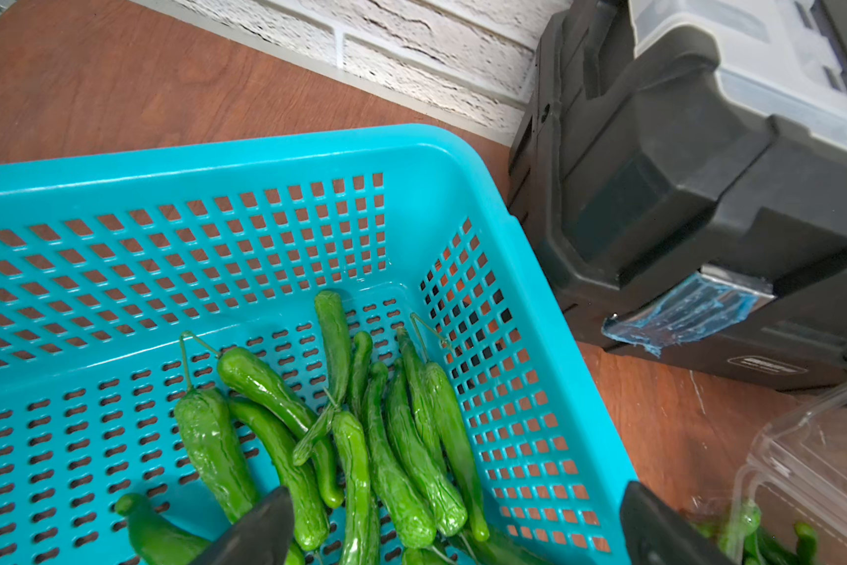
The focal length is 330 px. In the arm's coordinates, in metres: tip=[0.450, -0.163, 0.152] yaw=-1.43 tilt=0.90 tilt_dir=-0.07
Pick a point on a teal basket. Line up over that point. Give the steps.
Teal basket: at (149, 243)
Spot straight below the gripper: (416, 476)
Offset right in the image ≈ -0.133 m
Offset up in the image ≈ 0.094 m
Image right, in the arm's axes = (cos(yaw), sin(yaw)) = (cos(-1.43), sin(-1.43)) = (0.140, -0.990)
Image up, in the arm's axes = (-sin(yaw), cos(yaw)) = (0.990, 0.140)
Move = offset right × image right + offset up × image up = -0.133 × (0.140, -0.990) + 0.094 × (0.990, 0.140) = (0.074, 0.145) m
New position = tip + move = (0.450, -0.163) + (0.074, 0.145) = (0.524, -0.018) m
Distance to move = √(0.074² + 0.145²) = 0.163 m
Lined up already (within 0.02 m)? 0.163 ≥ 0.02, so no
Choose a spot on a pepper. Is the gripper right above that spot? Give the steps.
Pepper: at (396, 491)
Spot straight below the gripper: (416, 476)
Offset right in the image ≈ -0.011 m
Offset up in the image ≈ -0.007 m
Image right, in the arm's axes = (cos(yaw), sin(yaw)) = (cos(-1.43), sin(-1.43)) = (0.140, -0.990)
Image up, in the arm's axes = (-sin(yaw), cos(yaw)) = (0.990, 0.140)
Move = offset right × image right + offset up × image up = -0.011 × (0.140, -0.990) + (-0.007) × (0.990, 0.140) = (-0.008, 0.010) m
New position = tip + move = (0.450, -0.163) + (-0.008, 0.010) = (0.442, -0.153) m
Distance to move = √((-0.008)² + 0.010²) = 0.013 m
Lined up (within 0.02 m)? 0.013 < 0.02, so yes
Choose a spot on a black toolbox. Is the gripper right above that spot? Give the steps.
Black toolbox: at (739, 252)
Spot straight below the gripper: (416, 476)
Offset right in the image ≈ 0.120 m
Offset up in the image ≈ 0.084 m
Image right, in the arm's axes = (cos(yaw), sin(yaw)) = (cos(-1.43), sin(-1.43)) = (0.140, -0.990)
Image up, in the arm's axes = (-sin(yaw), cos(yaw)) = (0.990, 0.140)
Move = offset right × image right + offset up × image up = 0.120 × (0.140, -0.990) + 0.084 × (0.990, 0.140) = (0.100, -0.107) m
New position = tip + move = (0.450, -0.163) + (0.100, -0.107) = (0.550, -0.270) m
Distance to move = √(0.100² + (-0.107)²) = 0.146 m
Lined up (within 0.02 m)? 0.146 ≥ 0.02, so no
